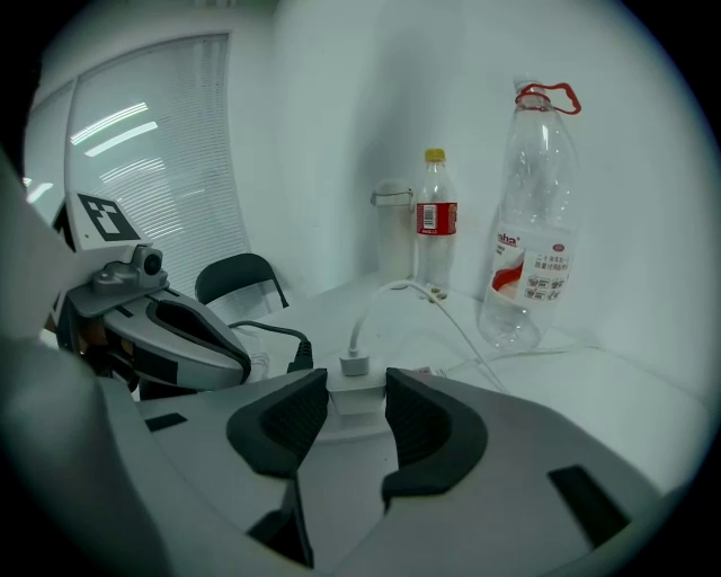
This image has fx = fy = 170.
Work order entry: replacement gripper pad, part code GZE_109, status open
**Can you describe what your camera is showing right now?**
My gripper's black-padded jaws are closed around a small white block with a white cable, above a white table with clear bottles by the wall, while another gripper, a black chair and window blinds are to the left.

**distance the white charger at [355, 388] and the surface at [452, 371]
In centimetres, please.**
~13.7 centimeters

**The white charger at [355, 388] — depth? In centimetres, please.**
~9.4 centimeters

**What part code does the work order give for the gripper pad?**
GZE_109

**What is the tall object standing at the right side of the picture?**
It is a large, clear plastic bottle with a red carrying handle at its neck.

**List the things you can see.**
Two plastic bottles, a clear container, white block, cables, chair, blinds, grippers

